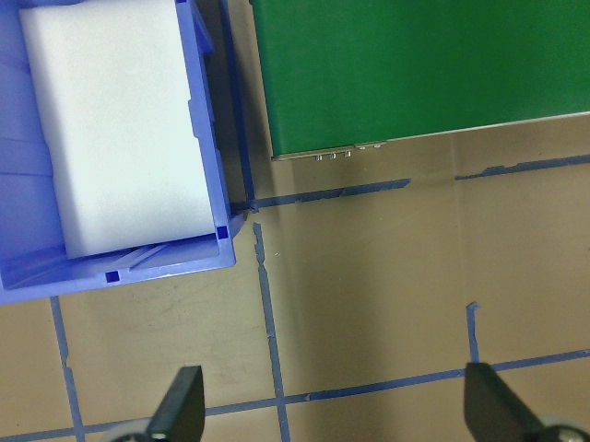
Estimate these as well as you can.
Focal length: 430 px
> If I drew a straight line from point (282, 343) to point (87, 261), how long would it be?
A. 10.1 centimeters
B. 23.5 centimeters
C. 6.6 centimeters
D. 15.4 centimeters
B.
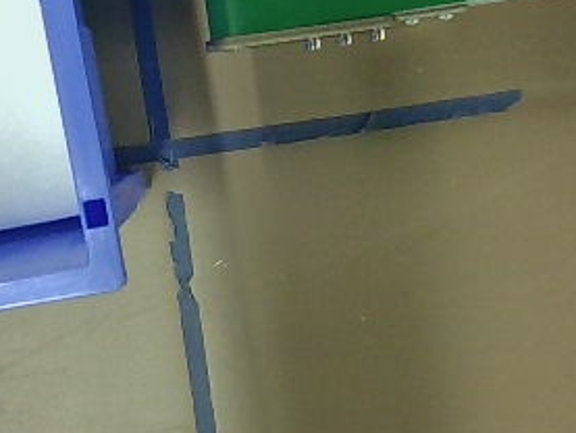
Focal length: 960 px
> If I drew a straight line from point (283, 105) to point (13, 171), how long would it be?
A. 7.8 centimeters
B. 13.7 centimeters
B.
